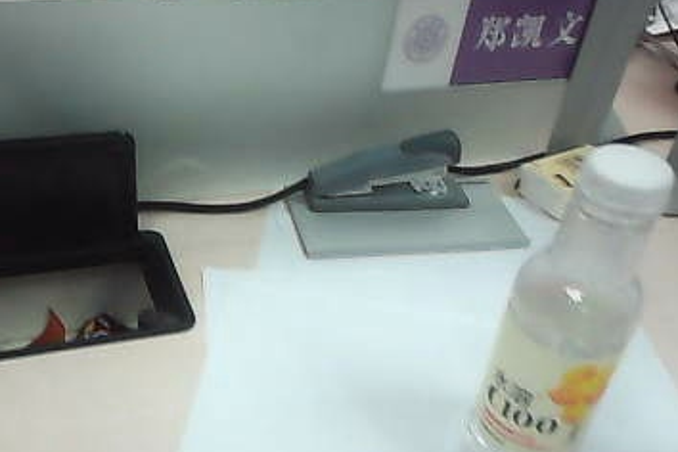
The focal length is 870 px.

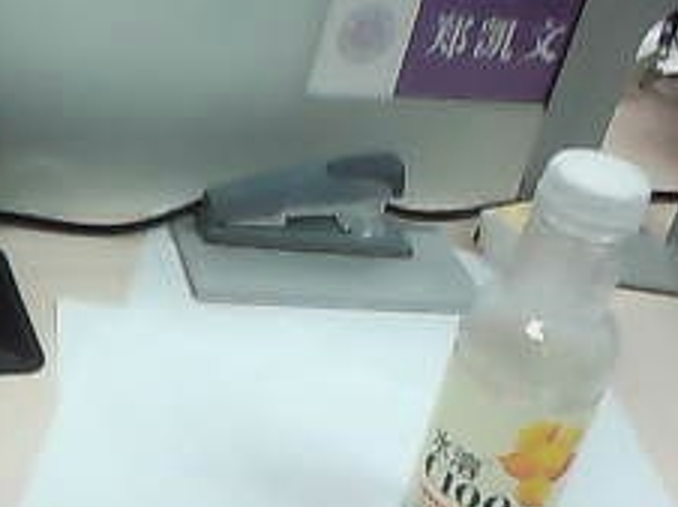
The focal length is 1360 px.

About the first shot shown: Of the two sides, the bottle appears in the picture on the right.
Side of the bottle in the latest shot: right.
